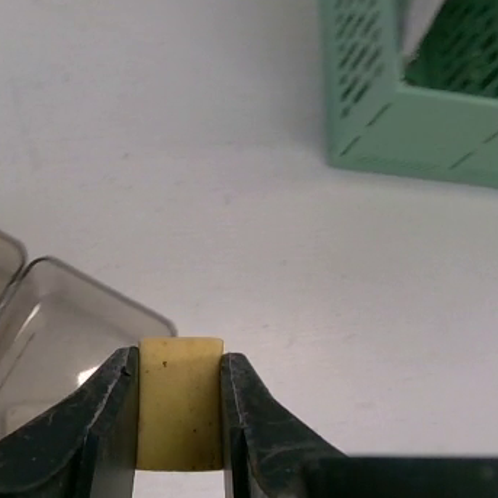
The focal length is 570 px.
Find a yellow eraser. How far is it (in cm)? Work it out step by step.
Position in the image: (179, 368)
Edge pixels: (179, 471), (180, 339)
Span in pixels = √((180 - 179)² + (471 - 339)²) = 132 px
Real span ≈ 3.1 cm
Depth = focal length × real span / span in pixels = 570 × 3.1 / 132 = 13.4 cm
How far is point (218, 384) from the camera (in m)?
0.138
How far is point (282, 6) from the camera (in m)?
0.411
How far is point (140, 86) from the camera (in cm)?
37.0
